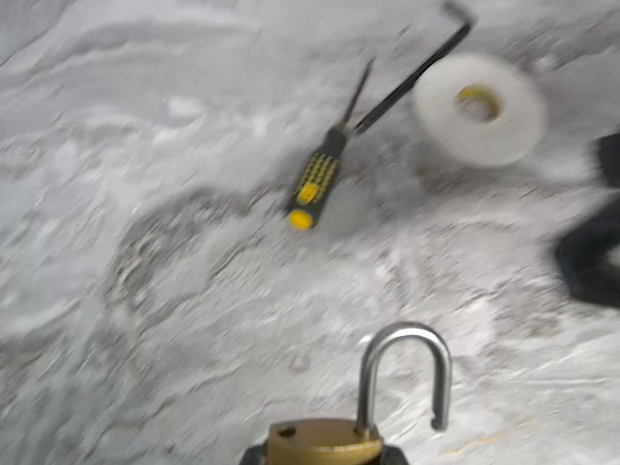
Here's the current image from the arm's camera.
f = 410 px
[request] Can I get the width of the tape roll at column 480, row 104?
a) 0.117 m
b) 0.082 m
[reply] a)
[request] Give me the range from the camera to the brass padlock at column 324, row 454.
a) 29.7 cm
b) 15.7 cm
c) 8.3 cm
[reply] c)
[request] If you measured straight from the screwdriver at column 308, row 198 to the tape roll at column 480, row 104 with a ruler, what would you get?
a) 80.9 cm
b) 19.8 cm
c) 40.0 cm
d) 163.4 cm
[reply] b)
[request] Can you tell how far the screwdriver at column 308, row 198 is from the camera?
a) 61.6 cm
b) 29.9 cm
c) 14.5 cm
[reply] b)
